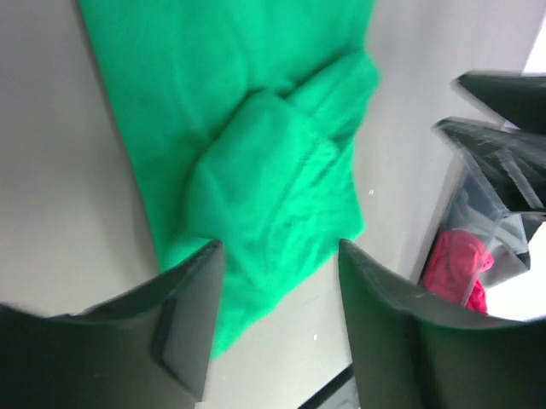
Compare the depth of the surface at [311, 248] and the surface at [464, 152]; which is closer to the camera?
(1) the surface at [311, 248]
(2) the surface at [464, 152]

2

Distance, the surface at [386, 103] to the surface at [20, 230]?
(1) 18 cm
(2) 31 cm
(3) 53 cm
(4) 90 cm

2

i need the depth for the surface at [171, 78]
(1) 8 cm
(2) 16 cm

2

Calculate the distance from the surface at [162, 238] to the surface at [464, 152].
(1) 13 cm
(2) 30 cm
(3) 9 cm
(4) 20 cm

4

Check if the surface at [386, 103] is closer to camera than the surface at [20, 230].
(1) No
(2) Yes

1

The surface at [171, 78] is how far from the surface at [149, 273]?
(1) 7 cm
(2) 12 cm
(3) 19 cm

2

